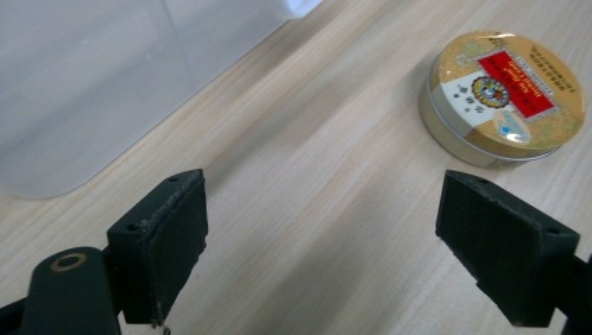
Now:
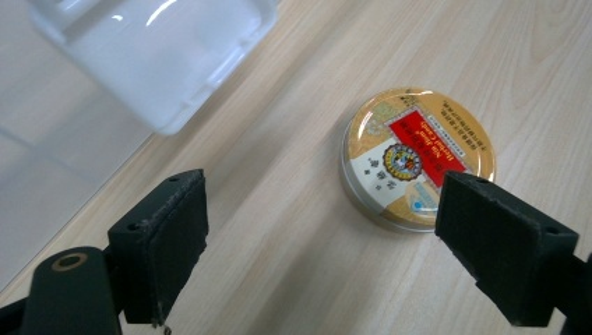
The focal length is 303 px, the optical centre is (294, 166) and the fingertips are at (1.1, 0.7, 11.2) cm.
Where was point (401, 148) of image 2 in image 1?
[489, 80]
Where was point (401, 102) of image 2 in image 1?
[489, 42]
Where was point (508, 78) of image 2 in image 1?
out of view
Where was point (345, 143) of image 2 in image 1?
[433, 72]
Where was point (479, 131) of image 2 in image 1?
[568, 76]
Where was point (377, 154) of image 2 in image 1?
[466, 82]
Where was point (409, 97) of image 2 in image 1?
[498, 39]
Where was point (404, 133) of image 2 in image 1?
[492, 68]
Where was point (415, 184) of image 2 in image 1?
[503, 112]
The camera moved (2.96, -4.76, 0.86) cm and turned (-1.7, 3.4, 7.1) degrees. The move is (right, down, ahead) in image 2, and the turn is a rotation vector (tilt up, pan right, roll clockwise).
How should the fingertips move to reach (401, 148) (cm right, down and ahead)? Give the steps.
Same point in image 1: (489, 80)
Lens distortion: small
Without the rotation = (489, 80) rotated by (1.7, -3.4, -7.1) degrees = (454, 51)
Shift in y = 51 − 148 = -97 px
Pixels from centre = 51 − 166 = -115 px
Depth = (focal length × move down − pixels from centre × move ahead) ÷ shift = (303 × (-4.76) − (-115) × 0.86) ÷ (-97) = (-1442.28 − (-98.9)) ÷ (-97) = -1343.38 ÷ (-97) = 13.8 cm
Right of the camera = (x − centre x) × depth ÷ focal length = (401 − 294) × 13.8 ÷ 303 = 4.9 cm
Down from the camera = (y − centre y) × depth ÷ focal length = (148 − 166) × 13.8 ÷ 303 = -0.8 cm
From the fingertips = (right, down, depth) − fingertips = (4.9, -0.8, 13.8) − (1.1, 0.7, 11.2) = (3.8, -1.5, 2.6) cm
If I closed now, would that point be between the fingertips? no
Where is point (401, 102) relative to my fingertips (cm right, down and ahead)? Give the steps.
Same point in image 1: (489, 42)
Lens distortion: small
Without the rotation = (489, 42) rotated by (1.7, -3.4, -7.1) degrees = (450, 14)
Shift in y = 14 − 102 = -88 px
Pixels from centre = 14 − 166 = -152 px
Depth = (focal length × move down − pixels from centre × move ahead) ÷ shift = (303 × (-4.76) − (-152) × 0.86) ÷ (-88) = (-1442.28 − (-130.72)) ÷ (-88) = -1311.56 ÷ (-88) = 14.9 cm
Right of the camera = (x − centre x) × depth ÷ focal length = (401 − 294) × 14.9 ÷ 303 = 5.3 cm
Down from the camera = (y − centre y) × depth ÷ focal length = (102 − 166) × 14.9 ÷ 303 = -3.1 cm
From the fingertips = (right, down, depth) − fingertips = (5.3, -3.1, 14.9) − (1.1, 0.7, 11.2) = (4.2, -3.8, 3.7) cm
If I closed now, would that point be between the fingertips? no
